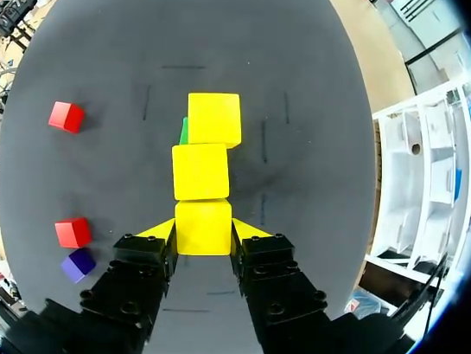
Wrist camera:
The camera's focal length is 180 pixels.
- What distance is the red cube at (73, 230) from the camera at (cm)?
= 13.9
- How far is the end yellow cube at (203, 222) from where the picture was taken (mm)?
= 89
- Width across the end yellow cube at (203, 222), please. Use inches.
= 1.1
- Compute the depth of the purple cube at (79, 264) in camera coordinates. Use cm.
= 13.8
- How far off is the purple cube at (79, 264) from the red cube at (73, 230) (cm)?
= 4.5
